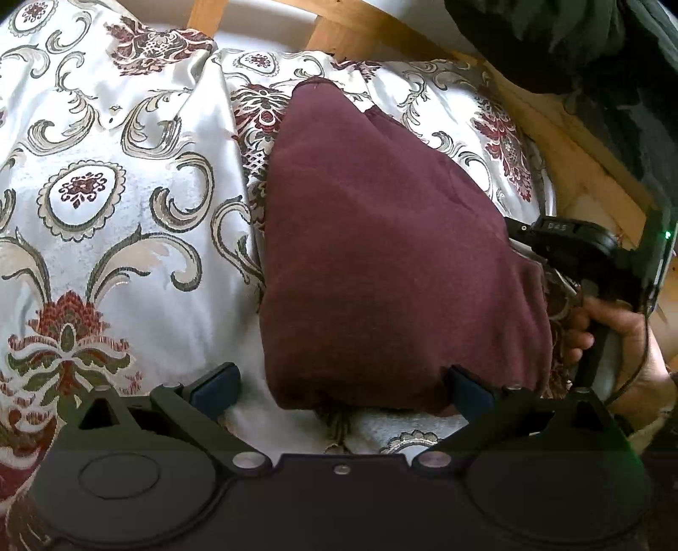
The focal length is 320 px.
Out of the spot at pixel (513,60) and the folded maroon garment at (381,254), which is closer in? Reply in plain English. Looking at the spot at pixel (513,60) and the folded maroon garment at (381,254), what sits nearer the lens is the folded maroon garment at (381,254).
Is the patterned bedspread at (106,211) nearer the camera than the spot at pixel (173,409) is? No.
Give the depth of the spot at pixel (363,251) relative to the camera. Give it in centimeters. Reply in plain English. The camera sees the spot at pixel (363,251) at a depth of 15.8 centimeters.
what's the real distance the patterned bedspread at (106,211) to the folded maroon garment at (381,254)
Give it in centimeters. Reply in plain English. A straight line from the patterned bedspread at (106,211) to the folded maroon garment at (381,254) would be 16.7 centimeters long.
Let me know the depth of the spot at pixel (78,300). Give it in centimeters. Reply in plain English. The spot at pixel (78,300) appears at a camera distance of 12.4 centimeters.
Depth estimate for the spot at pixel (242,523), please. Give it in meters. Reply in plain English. Measured from the camera, the spot at pixel (242,523) is 0.041 meters away.
